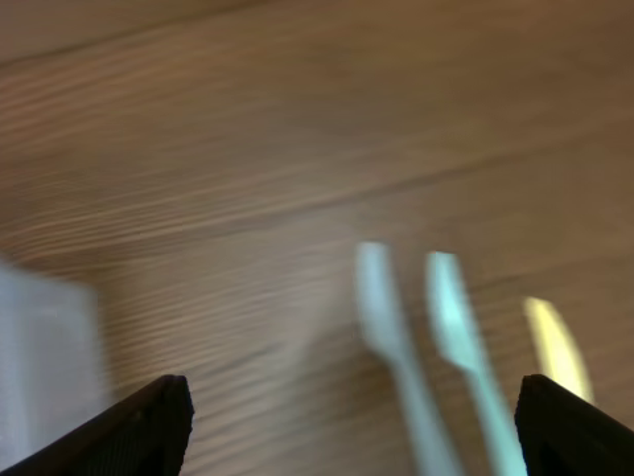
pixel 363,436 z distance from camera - 27.7 cm
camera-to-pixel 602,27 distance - 31.1 cm
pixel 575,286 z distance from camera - 28.2 cm
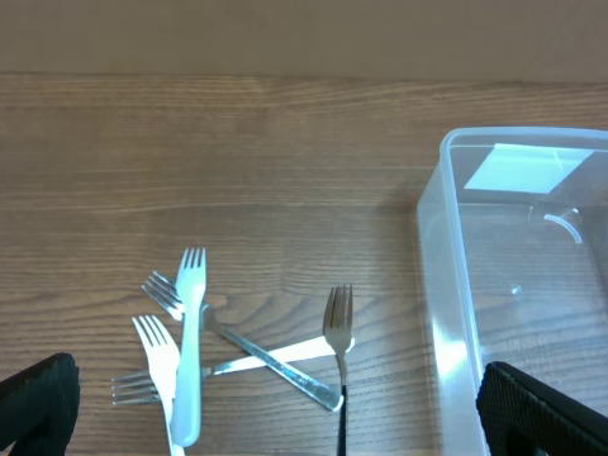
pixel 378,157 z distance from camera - 43.1 cm
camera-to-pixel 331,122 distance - 44.6 cm
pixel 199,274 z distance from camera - 35.5 cm
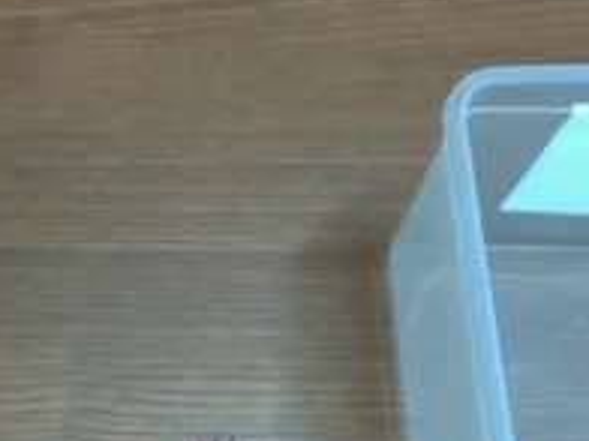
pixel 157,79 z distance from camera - 44.3 cm
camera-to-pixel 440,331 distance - 33.8 cm
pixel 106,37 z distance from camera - 44.8 cm
